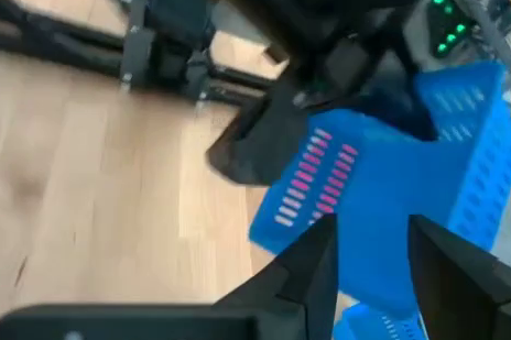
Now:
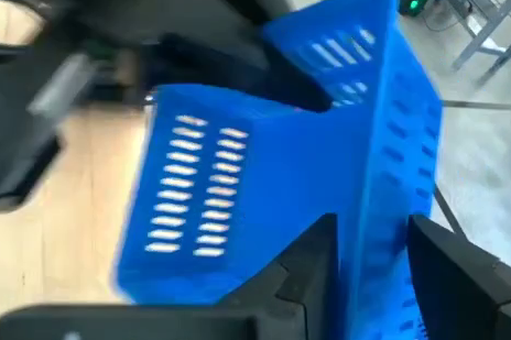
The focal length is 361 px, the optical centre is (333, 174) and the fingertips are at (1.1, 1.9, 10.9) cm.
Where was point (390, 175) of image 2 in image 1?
[469, 210]
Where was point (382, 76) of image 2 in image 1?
[485, 126]
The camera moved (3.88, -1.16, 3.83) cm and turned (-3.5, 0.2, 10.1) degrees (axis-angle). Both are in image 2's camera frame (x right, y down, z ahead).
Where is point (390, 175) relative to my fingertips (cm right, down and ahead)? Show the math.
In image 1: (469, 210)
Lens distortion: small
Without the rotation = (469, 210) rotated by (3.5, -0.2, -10.1) degrees = (470, 164)
Disparity in x = 470 − 390 = 80 px
Pixels from centre = 470 − 333 = 137 px
Depth = (focal length × move right − pixels from centre × move ahead) / disparity = (361 × 3.88 − 137 × 3.83) / 80 = (1400.68 − 524.71) / 80 = 875.97 / 80 = 10.9 cm
Right of the camera = (x − centre x) × depth / focal length = (390 − 333) × 10.9 / 361 = 1.7 cm
Down from the camera = (y − centre y) × depth / focal length = (175 − 174) × 10.9 / 361 = 0.0 cm
From the fingertips = (right, down, depth) − fingertips = (1.7, 0.0, 10.9) − (1.1, 1.9, 10.9) = (0.6, -1.9, 0.0) cm
Would closing now pinch that exact spot? maybe
